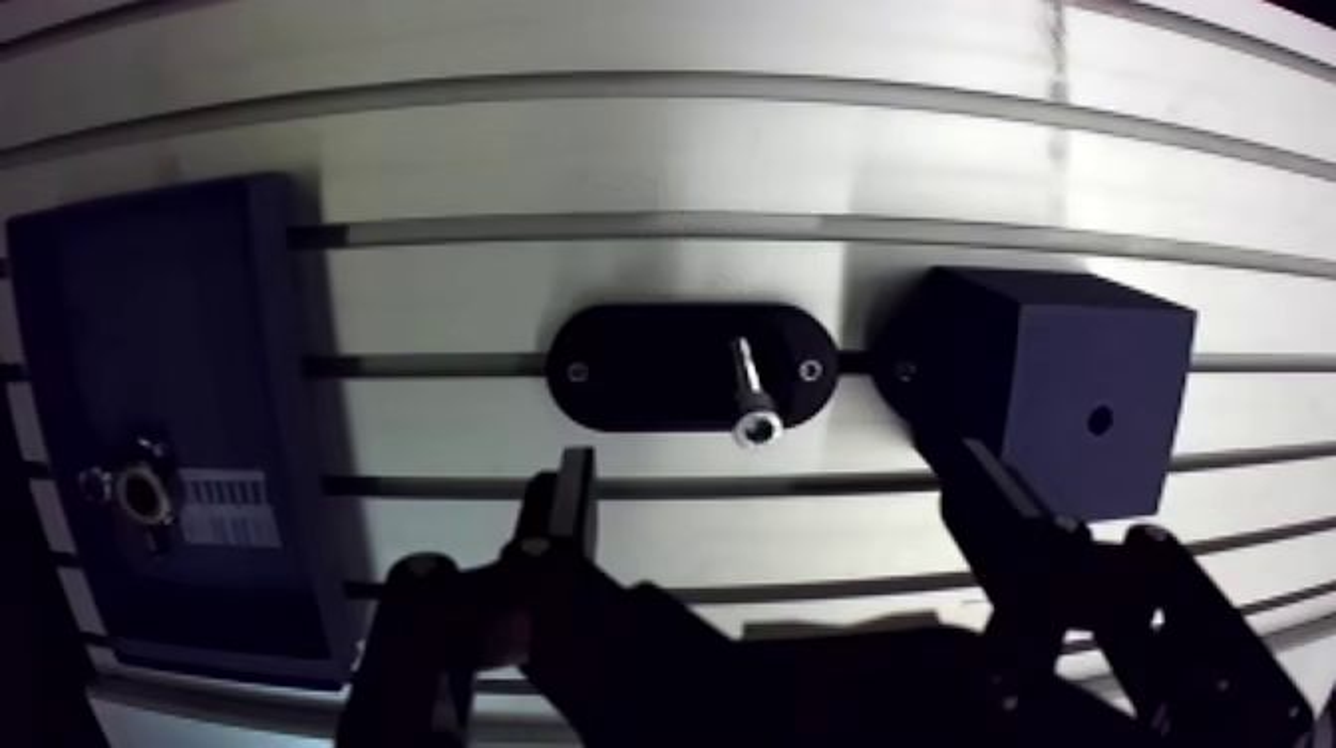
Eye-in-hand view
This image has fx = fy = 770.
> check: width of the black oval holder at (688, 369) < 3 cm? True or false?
False
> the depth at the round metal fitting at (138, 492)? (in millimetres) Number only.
275
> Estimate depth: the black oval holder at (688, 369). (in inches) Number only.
10.4
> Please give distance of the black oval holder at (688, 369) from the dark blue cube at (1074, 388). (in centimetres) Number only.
13.0
